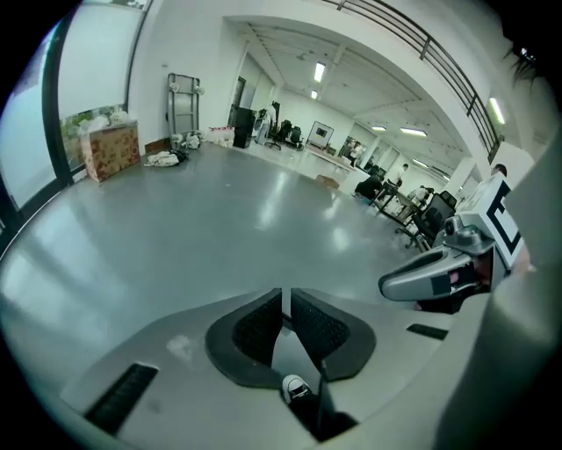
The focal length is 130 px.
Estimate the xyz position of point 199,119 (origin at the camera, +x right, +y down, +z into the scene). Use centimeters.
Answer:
(-151.3, -185.4, 177.6)

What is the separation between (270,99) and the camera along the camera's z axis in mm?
4524

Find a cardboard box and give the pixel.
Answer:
(109, 148)

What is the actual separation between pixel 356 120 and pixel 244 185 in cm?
707.0

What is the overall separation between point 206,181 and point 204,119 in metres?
1.859

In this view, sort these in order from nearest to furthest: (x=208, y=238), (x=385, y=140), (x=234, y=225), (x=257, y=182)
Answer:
1. (x=208, y=238)
2. (x=234, y=225)
3. (x=257, y=182)
4. (x=385, y=140)

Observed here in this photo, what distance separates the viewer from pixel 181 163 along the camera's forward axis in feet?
4.128

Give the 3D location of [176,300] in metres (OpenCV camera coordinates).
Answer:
(-0.479, 0.343, 0.441)

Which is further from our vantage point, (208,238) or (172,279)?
(208,238)

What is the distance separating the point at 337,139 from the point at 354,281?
6947 millimetres

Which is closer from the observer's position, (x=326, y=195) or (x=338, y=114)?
(x=326, y=195)

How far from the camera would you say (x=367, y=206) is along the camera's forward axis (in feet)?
7.488

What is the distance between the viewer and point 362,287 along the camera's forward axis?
82.9 cm

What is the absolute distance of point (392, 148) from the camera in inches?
211.61

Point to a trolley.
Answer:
(182, 104)

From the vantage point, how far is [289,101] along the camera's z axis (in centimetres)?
489.8

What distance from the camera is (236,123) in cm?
291.8

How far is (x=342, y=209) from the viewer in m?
1.720

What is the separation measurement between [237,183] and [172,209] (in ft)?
2.288
